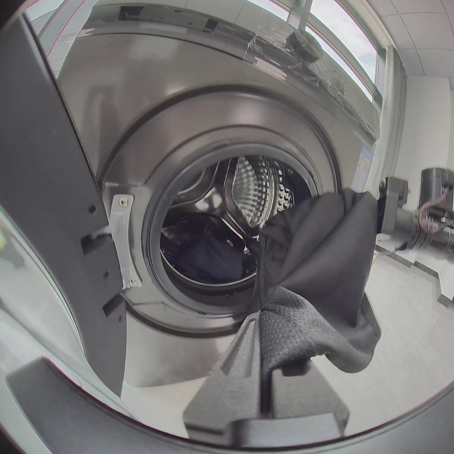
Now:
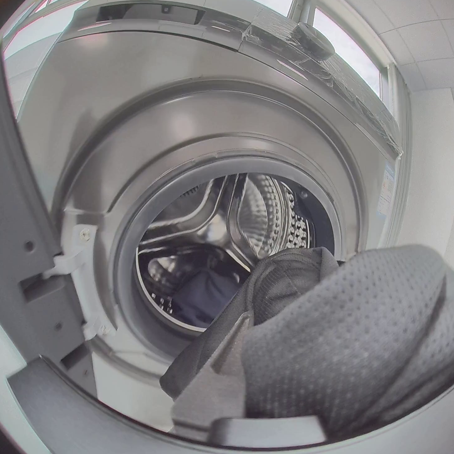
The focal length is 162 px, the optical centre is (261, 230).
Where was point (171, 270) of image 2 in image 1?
[171, 238]
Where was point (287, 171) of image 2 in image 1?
[279, 154]
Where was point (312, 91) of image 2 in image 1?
[301, 90]
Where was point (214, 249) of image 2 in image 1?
[210, 218]
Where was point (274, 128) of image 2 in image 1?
[269, 121]
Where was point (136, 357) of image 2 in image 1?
[155, 308]
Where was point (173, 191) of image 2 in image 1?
[197, 168]
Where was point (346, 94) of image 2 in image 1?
[330, 91]
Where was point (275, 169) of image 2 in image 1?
[270, 152]
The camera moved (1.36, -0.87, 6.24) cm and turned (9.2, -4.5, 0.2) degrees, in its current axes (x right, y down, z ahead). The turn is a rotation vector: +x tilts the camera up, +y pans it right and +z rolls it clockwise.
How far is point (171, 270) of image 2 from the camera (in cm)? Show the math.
In image 1: (171, 238)
Lens distortion: too large to triangulate
Estimated depth ≈ 41.5 cm
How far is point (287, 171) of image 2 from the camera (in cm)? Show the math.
In image 1: (279, 154)
Lens distortion: too large to triangulate
Estimated depth ≈ 16.7 cm
